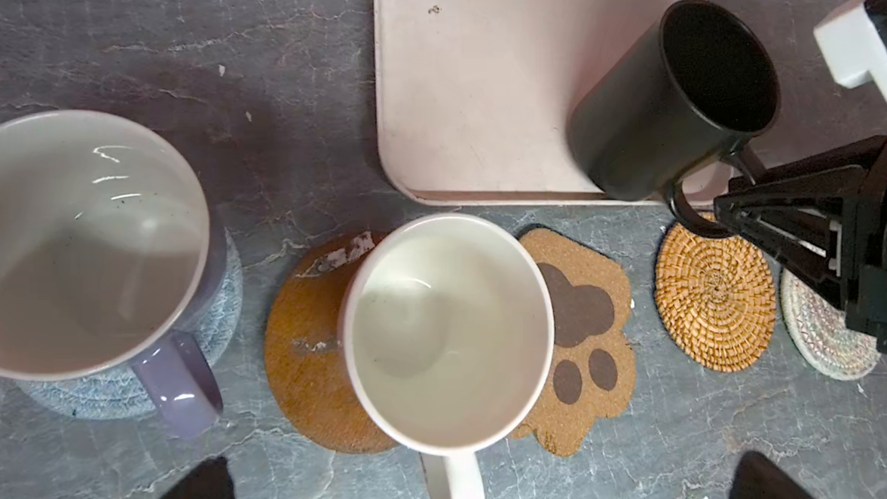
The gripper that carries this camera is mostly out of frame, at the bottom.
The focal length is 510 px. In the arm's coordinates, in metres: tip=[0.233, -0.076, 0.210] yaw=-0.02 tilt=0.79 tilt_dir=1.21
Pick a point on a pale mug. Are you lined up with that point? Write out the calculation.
Pale mug: at (56, 247)
Spot straight below the gripper: (393, 420)
Offset right in the picture ≈ -0.141 m
Offset up in the picture ≈ 0.064 m
Picture right, in the arm's axes = (cos(yaw), sin(yaw)) = (cos(-0.02), sin(-0.02)) = (1.000, -0.020)
Picture up, in the arm's axes = (-sin(yaw), cos(yaw)) = (0.020, 1.000)
Move = offset right × picture right + offset up × picture up = -0.141 × (1.000, -0.020) + 0.064 × (0.020, 1.000) = (-0.140, 0.067) m
Goal = tip + move = (0.233, -0.076) + (-0.140, 0.067) = (0.093, -0.009) m
Distance to move = √((-0.140)² + 0.067²) = 0.155 m
Lined up (within 0.02 m)? 0.155 ≥ 0.02, so no
